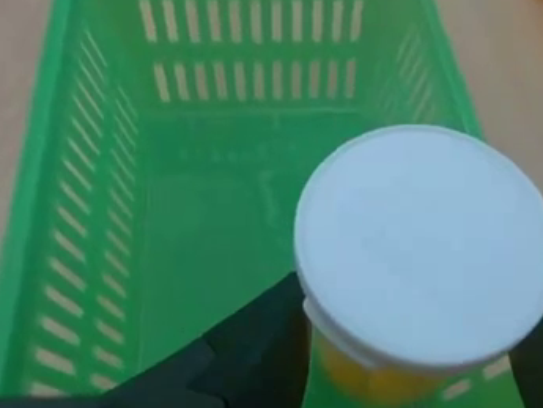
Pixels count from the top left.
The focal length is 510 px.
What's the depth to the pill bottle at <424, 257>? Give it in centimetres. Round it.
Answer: about 8 centimetres
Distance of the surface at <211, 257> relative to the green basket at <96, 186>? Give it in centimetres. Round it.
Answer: about 4 centimetres
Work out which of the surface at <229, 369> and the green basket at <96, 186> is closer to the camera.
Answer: the surface at <229, 369>
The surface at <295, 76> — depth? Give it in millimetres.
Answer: about 197 millimetres
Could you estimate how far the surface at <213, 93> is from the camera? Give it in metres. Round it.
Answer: about 0.20 metres
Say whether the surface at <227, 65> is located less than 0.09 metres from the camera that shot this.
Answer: no
